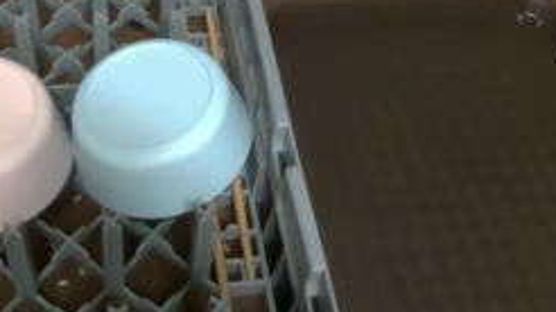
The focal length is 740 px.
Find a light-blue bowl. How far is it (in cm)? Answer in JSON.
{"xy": [159, 125], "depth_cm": 43.6}
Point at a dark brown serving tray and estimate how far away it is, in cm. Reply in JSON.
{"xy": [475, 229], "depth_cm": 52.9}
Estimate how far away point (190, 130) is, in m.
0.43
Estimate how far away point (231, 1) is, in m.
0.57
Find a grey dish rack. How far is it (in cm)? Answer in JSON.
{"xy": [281, 186], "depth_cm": 44.6}
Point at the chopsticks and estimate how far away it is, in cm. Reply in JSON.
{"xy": [242, 224], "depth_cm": 48.8}
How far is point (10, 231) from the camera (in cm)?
39.4
